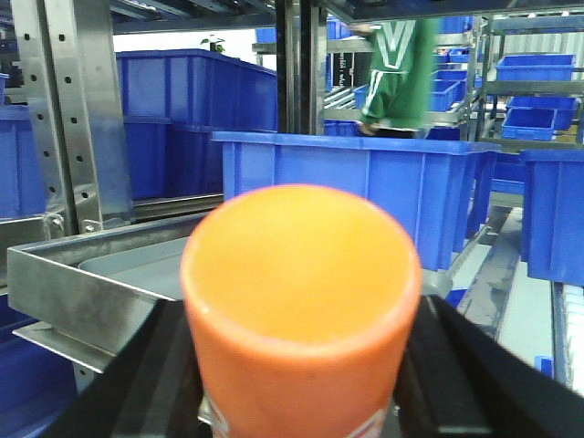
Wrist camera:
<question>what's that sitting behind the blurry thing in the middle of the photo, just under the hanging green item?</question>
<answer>it's a big blue plastic bin.</answer>
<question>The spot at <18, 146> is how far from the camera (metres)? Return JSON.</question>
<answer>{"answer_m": 0.716}</answer>
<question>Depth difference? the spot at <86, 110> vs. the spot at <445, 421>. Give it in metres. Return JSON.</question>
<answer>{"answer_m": 0.498}</answer>
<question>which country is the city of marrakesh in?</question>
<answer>marrakesh is in morocco.</answer>
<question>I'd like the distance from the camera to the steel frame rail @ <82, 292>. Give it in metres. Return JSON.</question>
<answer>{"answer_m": 0.465}</answer>
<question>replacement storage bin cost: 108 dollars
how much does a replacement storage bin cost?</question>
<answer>108 dollars</answer>
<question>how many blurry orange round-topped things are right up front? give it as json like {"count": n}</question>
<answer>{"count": 1}</answer>
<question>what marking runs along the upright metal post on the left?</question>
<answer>it has a row of punched holes running up it.</answer>
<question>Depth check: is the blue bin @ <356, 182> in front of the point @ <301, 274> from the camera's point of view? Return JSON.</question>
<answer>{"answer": false}</answer>
